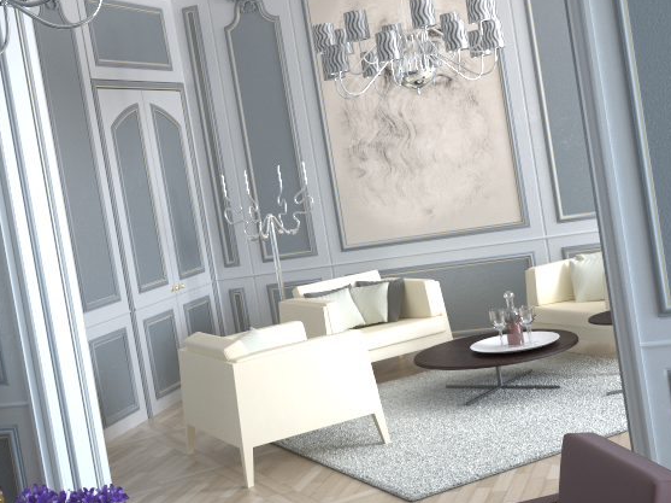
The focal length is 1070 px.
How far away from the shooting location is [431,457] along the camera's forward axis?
4674 millimetres

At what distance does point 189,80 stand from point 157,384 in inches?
86.5

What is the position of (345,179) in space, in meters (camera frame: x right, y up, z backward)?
(0.07, 0.49, -7.22)

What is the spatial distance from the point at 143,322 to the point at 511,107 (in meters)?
2.68

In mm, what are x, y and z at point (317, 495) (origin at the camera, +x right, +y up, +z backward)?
(-74, -1004, -4449)

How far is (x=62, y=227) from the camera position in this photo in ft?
13.4

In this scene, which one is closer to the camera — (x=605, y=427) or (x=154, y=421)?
(x=605, y=427)

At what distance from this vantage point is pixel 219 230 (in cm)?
755

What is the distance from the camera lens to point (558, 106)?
671 cm

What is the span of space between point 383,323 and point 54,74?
245cm

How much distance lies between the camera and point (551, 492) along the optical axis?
401 cm

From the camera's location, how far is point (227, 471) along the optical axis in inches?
199

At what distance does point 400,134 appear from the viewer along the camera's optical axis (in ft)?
23.1

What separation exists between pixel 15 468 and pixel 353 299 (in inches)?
121

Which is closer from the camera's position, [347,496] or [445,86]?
[347,496]

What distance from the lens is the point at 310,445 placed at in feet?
17.1

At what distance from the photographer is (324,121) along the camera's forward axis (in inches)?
284

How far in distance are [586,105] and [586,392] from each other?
255 centimetres

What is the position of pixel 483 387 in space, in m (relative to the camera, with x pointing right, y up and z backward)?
(0.80, -0.74, -5.82)

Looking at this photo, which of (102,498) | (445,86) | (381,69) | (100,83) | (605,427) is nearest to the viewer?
(102,498)

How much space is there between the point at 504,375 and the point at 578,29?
3.22 metres

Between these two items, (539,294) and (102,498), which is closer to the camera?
(102,498)

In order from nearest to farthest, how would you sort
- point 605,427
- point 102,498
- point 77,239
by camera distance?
point 102,498 < point 605,427 < point 77,239
